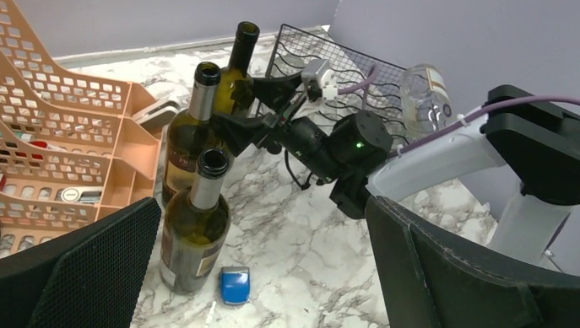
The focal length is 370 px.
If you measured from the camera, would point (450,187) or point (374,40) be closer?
point (450,187)

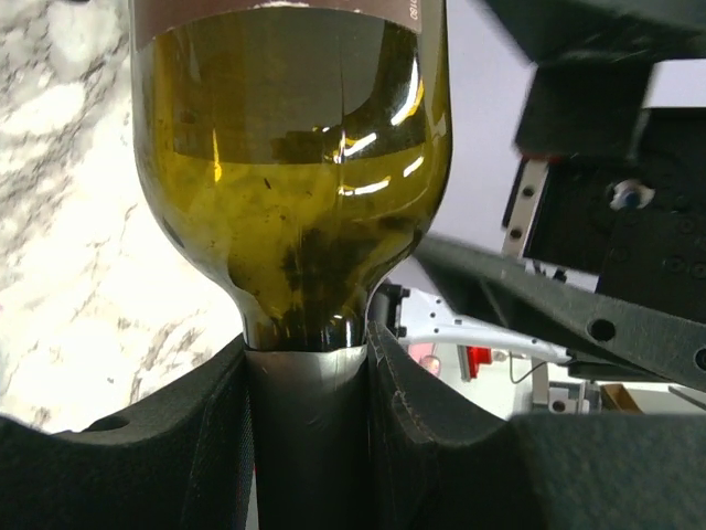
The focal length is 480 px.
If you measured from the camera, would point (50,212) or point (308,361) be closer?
point (308,361)

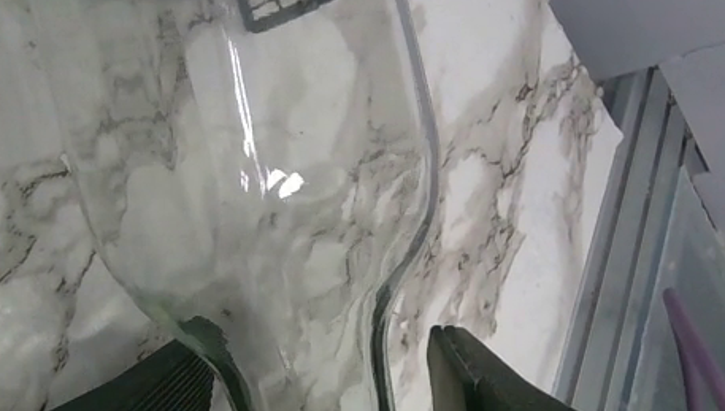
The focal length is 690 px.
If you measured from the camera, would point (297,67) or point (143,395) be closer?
point (143,395)

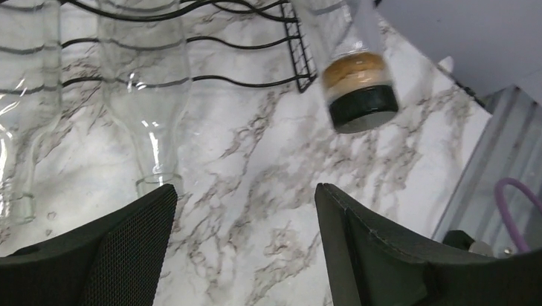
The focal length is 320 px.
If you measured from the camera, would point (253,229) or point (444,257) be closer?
point (444,257)

